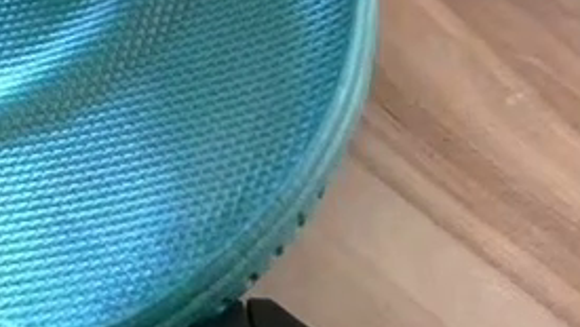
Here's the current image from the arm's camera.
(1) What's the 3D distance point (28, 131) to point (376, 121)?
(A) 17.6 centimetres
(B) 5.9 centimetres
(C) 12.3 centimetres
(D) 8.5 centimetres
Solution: B
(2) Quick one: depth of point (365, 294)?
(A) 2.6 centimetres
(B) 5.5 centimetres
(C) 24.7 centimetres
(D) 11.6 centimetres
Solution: D
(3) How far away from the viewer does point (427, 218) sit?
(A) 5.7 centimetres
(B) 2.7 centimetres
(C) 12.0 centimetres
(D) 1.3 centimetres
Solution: C
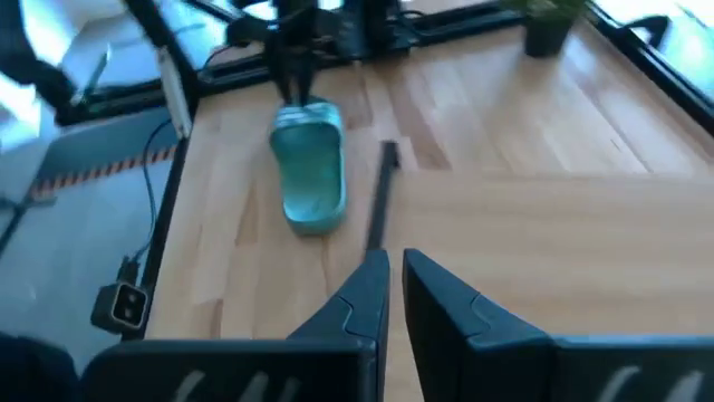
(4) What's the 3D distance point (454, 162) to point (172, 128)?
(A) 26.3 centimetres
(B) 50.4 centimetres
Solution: B
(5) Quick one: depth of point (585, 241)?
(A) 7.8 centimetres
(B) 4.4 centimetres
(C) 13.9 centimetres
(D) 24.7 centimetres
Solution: D
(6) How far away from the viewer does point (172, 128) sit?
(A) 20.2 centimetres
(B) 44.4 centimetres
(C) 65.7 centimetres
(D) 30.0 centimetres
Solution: C
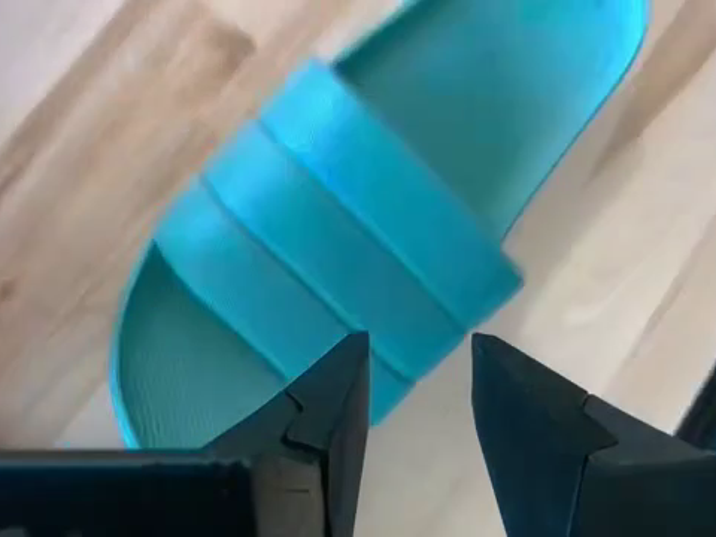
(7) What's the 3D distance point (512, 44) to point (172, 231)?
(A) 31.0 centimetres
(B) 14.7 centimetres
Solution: B
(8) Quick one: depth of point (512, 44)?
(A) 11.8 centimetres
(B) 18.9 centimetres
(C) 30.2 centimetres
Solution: B
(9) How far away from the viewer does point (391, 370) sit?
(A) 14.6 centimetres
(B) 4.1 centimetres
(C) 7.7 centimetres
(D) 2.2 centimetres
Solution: A
